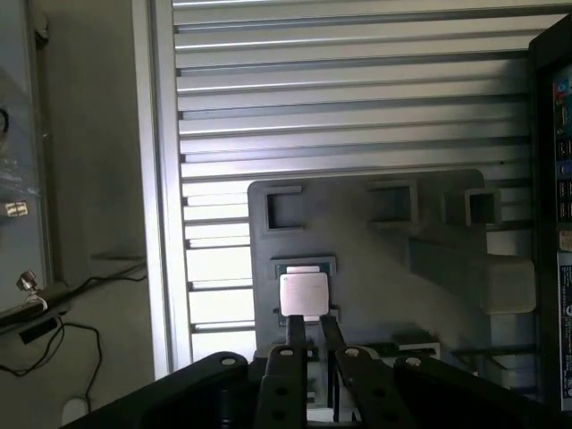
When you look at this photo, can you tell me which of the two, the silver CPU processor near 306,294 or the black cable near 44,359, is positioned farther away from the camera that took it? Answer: the black cable
